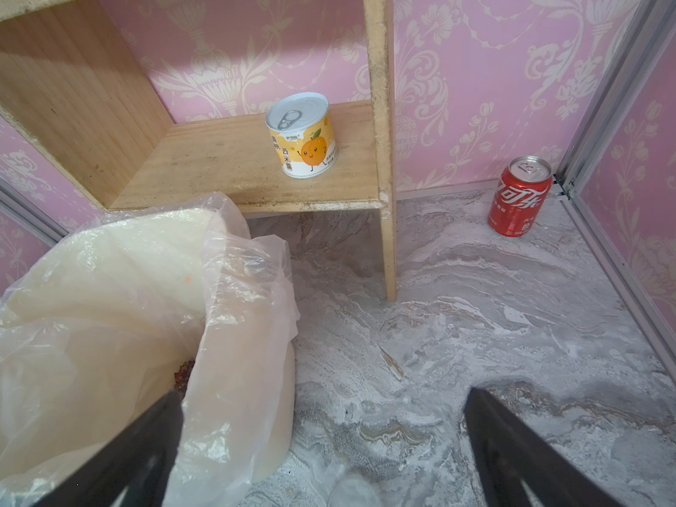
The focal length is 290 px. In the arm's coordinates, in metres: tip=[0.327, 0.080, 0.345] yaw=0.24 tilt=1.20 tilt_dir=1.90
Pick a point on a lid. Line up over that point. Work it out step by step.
Lid: at (299, 110)
Going straight down, the gripper lands at: (382, 491)
Offset right in the image ≈ -0.038 m
Offset up in the image ≈ 0.299 m
Image right, in the arm's axes = (cos(yaw), sin(yaw)) = (cos(0.24), sin(0.24)) = (0.971, 0.238)
Image up, in the arm's axes = (-sin(yaw), cos(yaw)) = (-0.238, 0.971)
Move = offset right × image right + offset up × image up = -0.038 × (0.971, 0.238) + 0.299 × (-0.238, 0.971) = (-0.108, 0.281) m
Goal = tip + move = (0.327, 0.080) + (-0.108, 0.281) = (0.219, 0.361) m
Distance to move = √((-0.108)² + 0.281²) = 0.301 m
Lined up already (within 0.02 m)? 0.301 ≥ 0.02, so no
